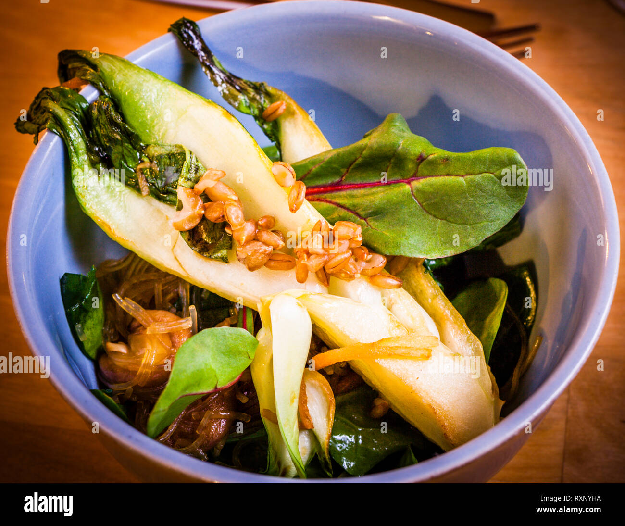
(1) Distance of the shredded carrot at pixel x=380, y=350 from the lens? Use cm. No need to be exact. Spell it out.
Solution: eighteen centimetres
(2) What's the 3D distance the green leafy vegetable at pixel x=413, y=190 to the salad in bowl at pixel x=285, y=273? Use cm. No need to be exact. Spell it out.
Solution: four centimetres
(3) Camera-to-salad in bowl range? Use cm. No need to be exact. Spell it out.
Solution: nineteen centimetres
(4) Tell me how far into the scene the green leafy vegetable at pixel x=413, y=190 sits, measured from the camera. Use cm. No need to be exact. Spell it out.
Solution: twenty-one centimetres
(5) depth from camera for point x=142, y=321
Use cm. No need to be exact. Spell it out.
Solution: twenty centimetres
(6) How far off is the shredded carrot at pixel x=380, y=350 from point x=292, y=198? Use cm. No need to be exact. Spell it out.
Solution: four centimetres
